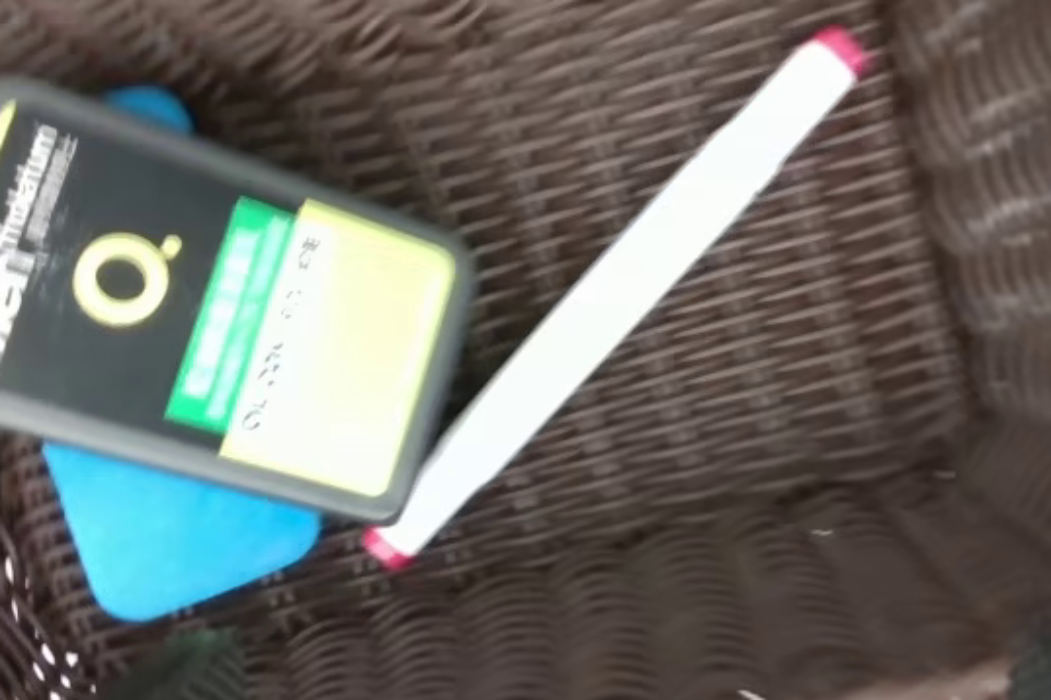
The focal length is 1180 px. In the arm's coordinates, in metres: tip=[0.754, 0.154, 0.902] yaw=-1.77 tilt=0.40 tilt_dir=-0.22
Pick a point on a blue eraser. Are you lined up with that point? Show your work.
Blue eraser: at (165, 542)
Where the gripper would land: (598, 508)
Gap right in the picture ≈ -0.090 m
Gap up in the picture ≈ -0.004 m
Picture right, in the arm's axes = (cos(yaw), sin(yaw)) = (cos(-1.77), sin(-1.77)) = (-0.198, -0.980)
Picture up, in the arm's axes = (-sin(yaw), cos(yaw)) = (0.980, -0.198)
Move = gap right · picture right + gap up · picture up = -0.090 · (-0.198, -0.980) + (-0.004) · (0.980, -0.198) = (0.014, 0.089) m
Goal = tip + move = (0.754, 0.154) + (0.014, 0.089) = (0.768, 0.243) m
Length of the move = √(0.014² + 0.089²) = 0.090 m
Lined up (within 0.02 m)? 0.090 ≥ 0.02, so no
